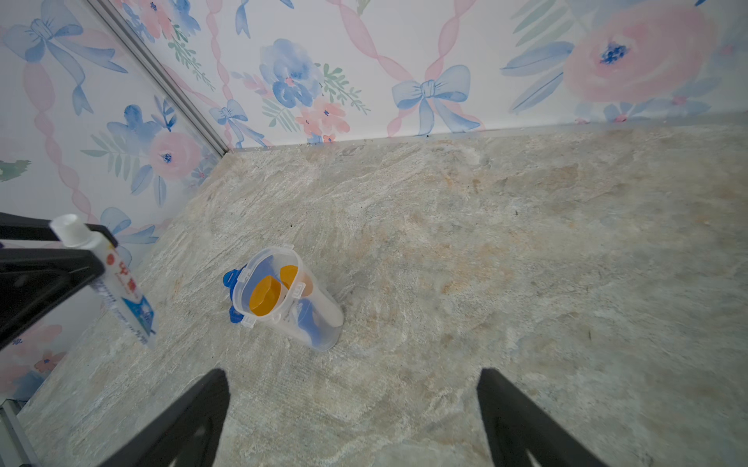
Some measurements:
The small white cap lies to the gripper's left.
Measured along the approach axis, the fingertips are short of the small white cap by 6.0 cm.
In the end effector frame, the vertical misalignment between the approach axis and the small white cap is 2.7 cm up.
